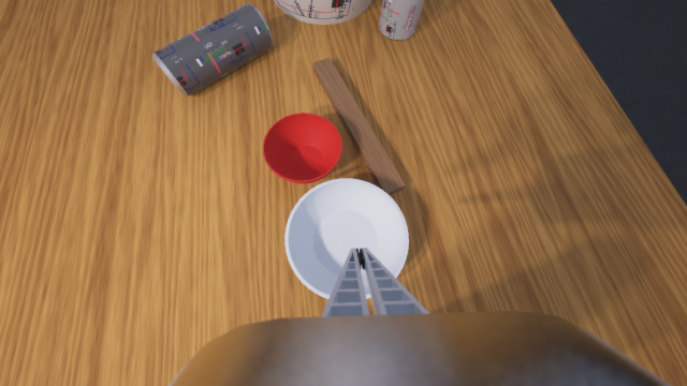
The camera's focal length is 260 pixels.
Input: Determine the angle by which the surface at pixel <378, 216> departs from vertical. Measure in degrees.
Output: about 45°
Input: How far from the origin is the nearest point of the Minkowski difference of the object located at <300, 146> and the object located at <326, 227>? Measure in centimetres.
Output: about 0.5cm
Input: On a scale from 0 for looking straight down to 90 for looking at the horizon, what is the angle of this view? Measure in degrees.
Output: about 20°
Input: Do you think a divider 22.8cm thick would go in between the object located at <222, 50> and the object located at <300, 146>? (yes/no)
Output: no
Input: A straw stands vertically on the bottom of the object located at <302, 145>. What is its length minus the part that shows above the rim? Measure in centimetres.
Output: about 3.4cm
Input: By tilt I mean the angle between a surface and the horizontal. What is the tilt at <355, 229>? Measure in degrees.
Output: about 0°
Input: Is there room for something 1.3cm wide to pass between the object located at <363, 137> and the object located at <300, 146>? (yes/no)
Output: yes
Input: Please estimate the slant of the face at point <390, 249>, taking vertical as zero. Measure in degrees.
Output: about 41°
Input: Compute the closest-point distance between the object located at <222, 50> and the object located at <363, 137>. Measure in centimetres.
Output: about 6.0cm
